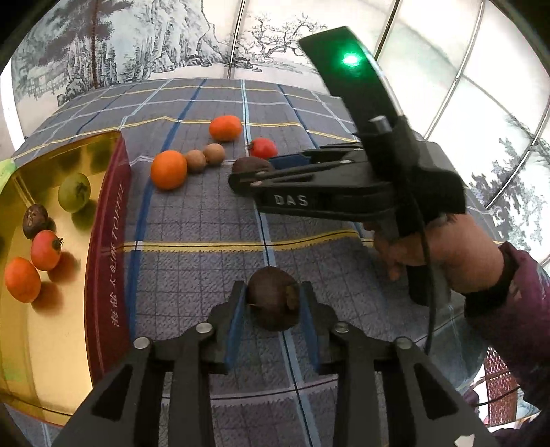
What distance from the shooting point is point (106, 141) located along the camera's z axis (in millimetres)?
147

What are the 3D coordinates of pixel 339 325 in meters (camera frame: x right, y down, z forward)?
(0.027, 0.037, 0.077)

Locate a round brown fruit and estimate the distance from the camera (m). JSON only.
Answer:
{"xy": [273, 303], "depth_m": 0.109}

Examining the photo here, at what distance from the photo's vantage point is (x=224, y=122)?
22.4 centimetres

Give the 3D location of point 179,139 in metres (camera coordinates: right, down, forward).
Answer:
(-0.122, -0.122, 0.235)

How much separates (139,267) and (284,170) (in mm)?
124

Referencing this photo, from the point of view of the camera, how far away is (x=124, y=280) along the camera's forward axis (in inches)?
4.83

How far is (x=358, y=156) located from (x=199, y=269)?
134mm

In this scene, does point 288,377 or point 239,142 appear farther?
point 239,142

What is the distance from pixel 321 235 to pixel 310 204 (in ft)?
0.256

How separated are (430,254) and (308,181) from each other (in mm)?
84

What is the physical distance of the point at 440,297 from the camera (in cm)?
11.5

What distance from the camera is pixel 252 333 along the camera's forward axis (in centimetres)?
12.5

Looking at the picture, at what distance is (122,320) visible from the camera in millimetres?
99

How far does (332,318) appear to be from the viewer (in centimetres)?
8.5

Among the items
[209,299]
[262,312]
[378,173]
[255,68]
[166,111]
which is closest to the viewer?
[378,173]

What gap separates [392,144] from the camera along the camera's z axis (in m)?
0.078

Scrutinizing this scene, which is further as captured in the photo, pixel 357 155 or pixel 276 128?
pixel 276 128
